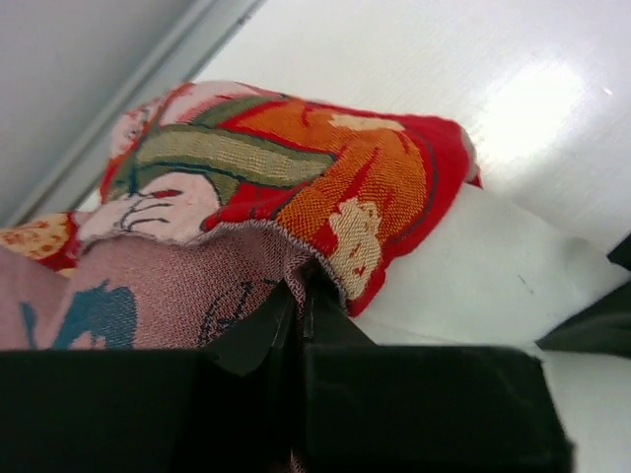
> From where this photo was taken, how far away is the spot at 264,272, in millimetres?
132
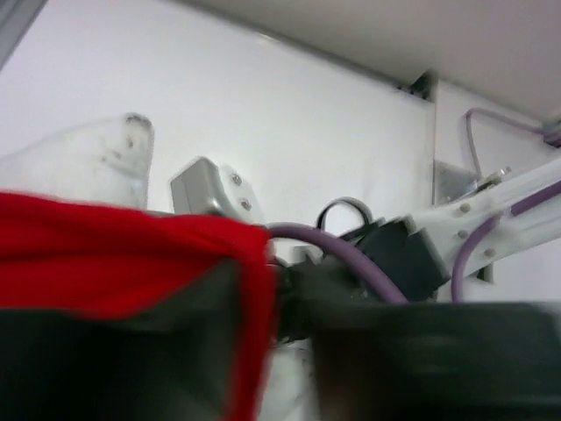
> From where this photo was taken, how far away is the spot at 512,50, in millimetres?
626
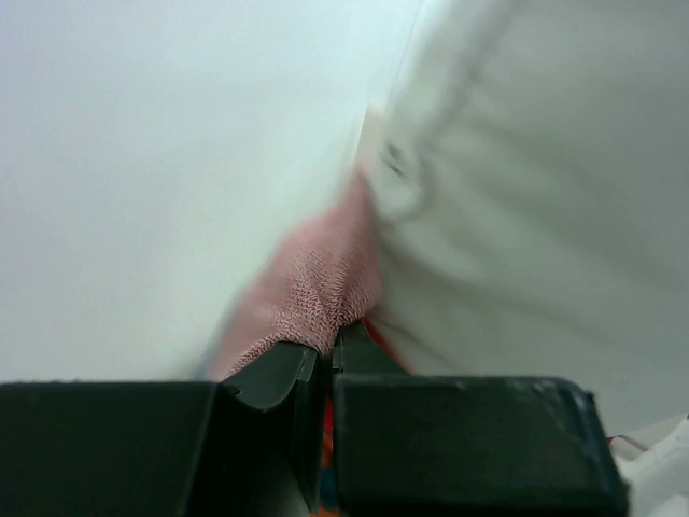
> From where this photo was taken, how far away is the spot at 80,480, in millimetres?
30
